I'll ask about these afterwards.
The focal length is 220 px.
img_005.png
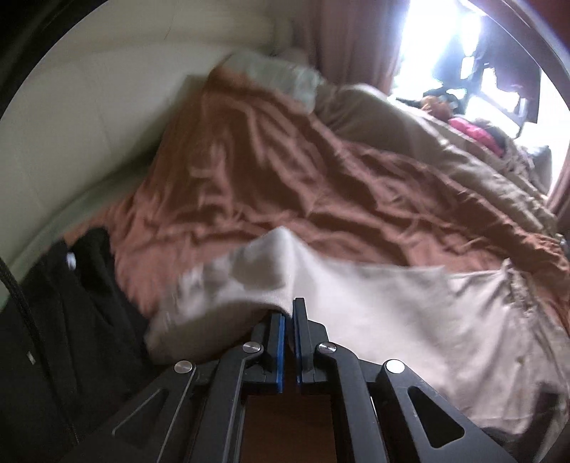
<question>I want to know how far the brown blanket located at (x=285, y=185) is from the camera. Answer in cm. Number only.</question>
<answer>40.8</answer>
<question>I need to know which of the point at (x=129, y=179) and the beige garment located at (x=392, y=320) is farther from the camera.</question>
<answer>point at (x=129, y=179)</answer>
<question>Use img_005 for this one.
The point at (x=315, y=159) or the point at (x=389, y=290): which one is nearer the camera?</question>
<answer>point at (x=389, y=290)</answer>
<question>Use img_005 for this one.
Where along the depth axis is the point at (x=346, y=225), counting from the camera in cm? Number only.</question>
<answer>38.8</answer>
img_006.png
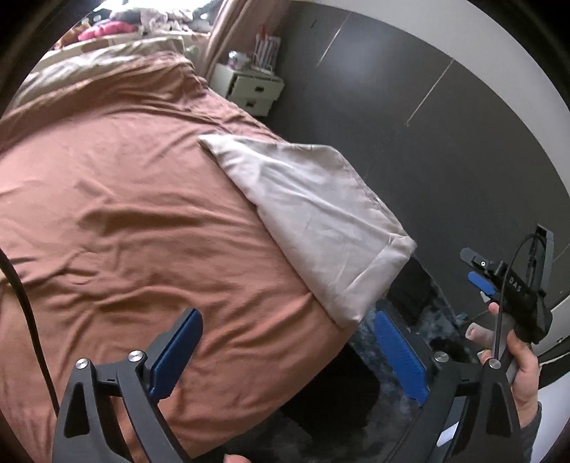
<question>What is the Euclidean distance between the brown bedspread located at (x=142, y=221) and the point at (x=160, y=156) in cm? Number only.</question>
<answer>15.7</answer>
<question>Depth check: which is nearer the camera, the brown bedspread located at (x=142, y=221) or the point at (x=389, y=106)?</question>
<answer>brown bedspread located at (x=142, y=221)</answer>
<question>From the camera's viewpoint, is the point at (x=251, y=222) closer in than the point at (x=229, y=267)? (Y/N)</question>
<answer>N</answer>
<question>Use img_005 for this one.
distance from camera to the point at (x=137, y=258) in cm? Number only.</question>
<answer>27.6</answer>
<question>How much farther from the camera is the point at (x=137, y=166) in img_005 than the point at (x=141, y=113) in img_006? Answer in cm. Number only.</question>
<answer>9.1</answer>
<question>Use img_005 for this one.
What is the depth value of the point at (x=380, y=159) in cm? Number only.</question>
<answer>53.7</answer>
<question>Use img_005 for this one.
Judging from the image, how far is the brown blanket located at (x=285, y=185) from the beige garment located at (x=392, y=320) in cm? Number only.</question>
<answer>30.3</answer>
